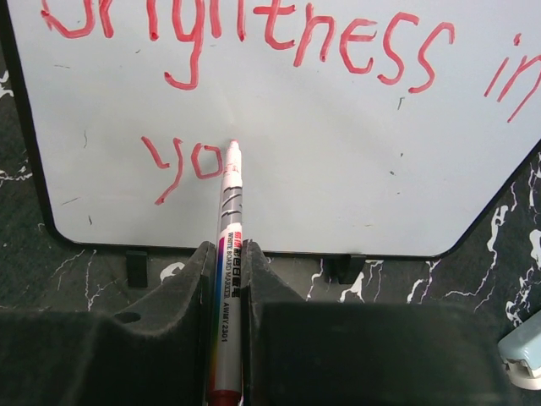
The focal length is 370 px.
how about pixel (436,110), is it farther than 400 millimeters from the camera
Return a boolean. False
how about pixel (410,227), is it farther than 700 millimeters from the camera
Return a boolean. False
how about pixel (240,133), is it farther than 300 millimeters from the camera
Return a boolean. False
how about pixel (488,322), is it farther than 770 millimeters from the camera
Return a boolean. False
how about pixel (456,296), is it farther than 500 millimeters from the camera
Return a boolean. False
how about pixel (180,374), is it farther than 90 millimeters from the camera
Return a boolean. False
